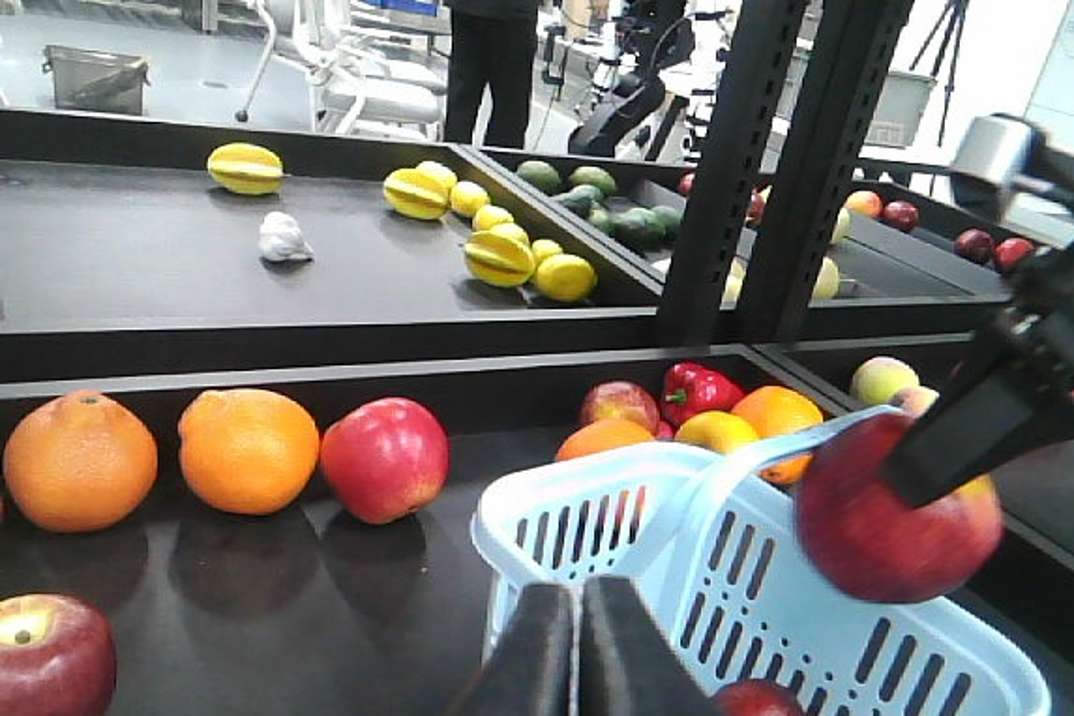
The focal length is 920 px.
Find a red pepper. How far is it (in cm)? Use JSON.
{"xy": [694, 388], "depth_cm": 93.9}
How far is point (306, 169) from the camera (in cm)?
149.2
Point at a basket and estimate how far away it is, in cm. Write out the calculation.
Pixel: (926, 707)
Endpoints: (557, 463), (1048, 713)
Size in pixels = √((1048 - 557)² + (713 - 463)²) = 551 px
True size ≈ 28.1 cm
Distance from the camera = focal length · true size / size in pixels = 920 · 28.1 / 551 = 46.9 cm
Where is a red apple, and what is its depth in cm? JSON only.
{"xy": [57, 638], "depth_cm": 46.4}
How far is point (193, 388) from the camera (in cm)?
71.1
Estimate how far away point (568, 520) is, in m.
0.567
